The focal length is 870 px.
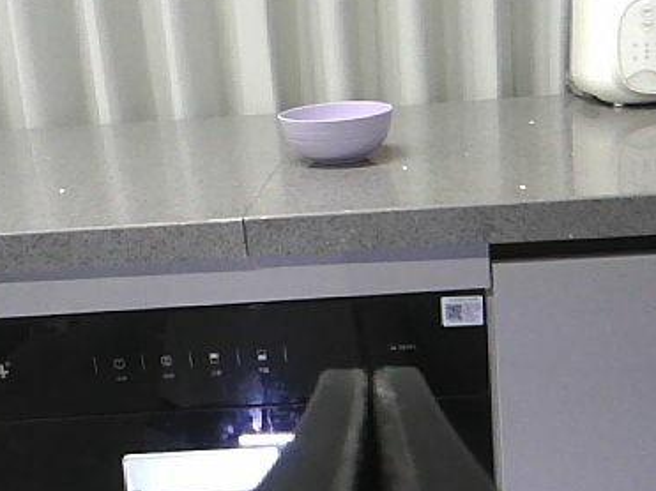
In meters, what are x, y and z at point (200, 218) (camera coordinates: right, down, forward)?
(-0.118, -0.026, 0.825)

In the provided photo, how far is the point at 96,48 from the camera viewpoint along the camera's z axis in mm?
1419

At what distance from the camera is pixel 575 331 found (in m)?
0.822

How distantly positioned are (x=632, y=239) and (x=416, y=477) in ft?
2.486

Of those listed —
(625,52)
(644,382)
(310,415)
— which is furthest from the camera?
(625,52)

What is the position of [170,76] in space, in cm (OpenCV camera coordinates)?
(-25.4, -27.4, 142.9)

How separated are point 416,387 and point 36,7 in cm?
145.0

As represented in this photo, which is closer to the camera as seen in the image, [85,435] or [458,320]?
[458,320]

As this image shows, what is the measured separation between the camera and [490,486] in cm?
8.6

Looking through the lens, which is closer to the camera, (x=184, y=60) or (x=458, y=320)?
(x=458, y=320)

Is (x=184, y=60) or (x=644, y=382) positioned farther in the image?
(x=184, y=60)

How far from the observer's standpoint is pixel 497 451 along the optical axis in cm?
87.2

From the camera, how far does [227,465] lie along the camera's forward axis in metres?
0.904

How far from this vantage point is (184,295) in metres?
0.845

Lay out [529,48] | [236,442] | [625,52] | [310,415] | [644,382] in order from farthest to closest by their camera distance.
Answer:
[529,48], [625,52], [236,442], [644,382], [310,415]

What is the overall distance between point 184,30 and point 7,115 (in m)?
0.354

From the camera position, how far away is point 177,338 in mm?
864

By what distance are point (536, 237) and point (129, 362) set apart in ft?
1.347

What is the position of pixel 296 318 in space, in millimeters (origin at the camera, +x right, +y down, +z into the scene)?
(-30, 71, 848)

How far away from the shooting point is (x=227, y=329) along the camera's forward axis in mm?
857

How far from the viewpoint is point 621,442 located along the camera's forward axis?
85.6 centimetres

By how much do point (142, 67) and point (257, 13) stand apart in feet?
0.739

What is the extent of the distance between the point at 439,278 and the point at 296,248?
13.7 cm
